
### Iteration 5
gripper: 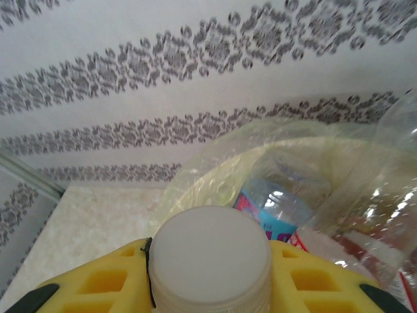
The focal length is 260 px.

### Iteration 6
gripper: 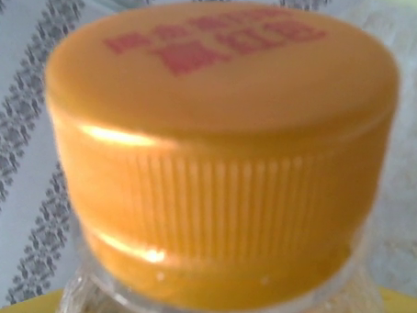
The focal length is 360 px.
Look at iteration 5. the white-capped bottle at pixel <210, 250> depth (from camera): 7.7 centimeters.
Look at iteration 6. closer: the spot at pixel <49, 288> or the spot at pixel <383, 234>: The spot at pixel <383, 234>.
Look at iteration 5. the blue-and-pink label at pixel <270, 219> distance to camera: 20.3 centimeters.
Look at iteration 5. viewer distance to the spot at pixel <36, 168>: 75.5 centimeters.
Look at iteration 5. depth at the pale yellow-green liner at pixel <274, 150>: 23.8 centimeters.
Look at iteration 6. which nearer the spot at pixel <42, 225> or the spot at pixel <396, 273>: The spot at pixel <396, 273>.
